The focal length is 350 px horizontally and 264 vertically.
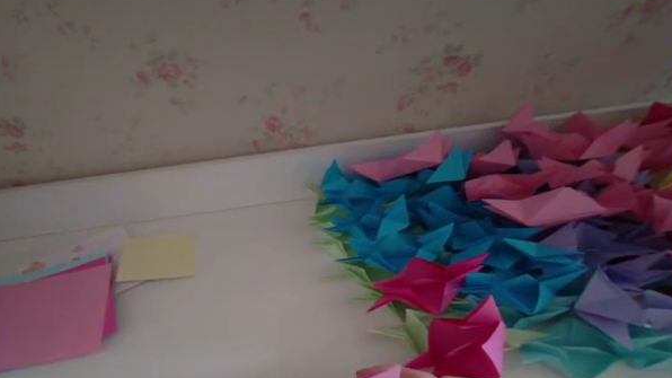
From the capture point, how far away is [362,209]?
17.03 inches

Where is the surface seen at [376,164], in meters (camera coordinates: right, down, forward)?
(0.049, -0.036, 0.475)

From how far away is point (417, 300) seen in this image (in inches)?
11.70

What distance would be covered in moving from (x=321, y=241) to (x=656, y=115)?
0.472 metres

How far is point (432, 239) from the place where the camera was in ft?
1.138

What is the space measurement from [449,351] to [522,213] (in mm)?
192

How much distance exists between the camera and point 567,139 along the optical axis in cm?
50.6

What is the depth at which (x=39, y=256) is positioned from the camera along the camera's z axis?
0.438 m

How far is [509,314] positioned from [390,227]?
157 millimetres

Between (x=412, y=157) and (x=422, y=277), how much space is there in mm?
212

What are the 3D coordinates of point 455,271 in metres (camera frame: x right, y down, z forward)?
(0.103, 0.094, 0.305)

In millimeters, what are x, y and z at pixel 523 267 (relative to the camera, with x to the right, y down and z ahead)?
(171, 96, 334)

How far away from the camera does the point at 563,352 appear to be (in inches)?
10.77

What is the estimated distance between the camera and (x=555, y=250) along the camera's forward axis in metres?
0.334

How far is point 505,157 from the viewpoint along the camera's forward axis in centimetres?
48.8

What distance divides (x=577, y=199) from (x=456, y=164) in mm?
134

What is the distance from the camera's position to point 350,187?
45.7 centimetres
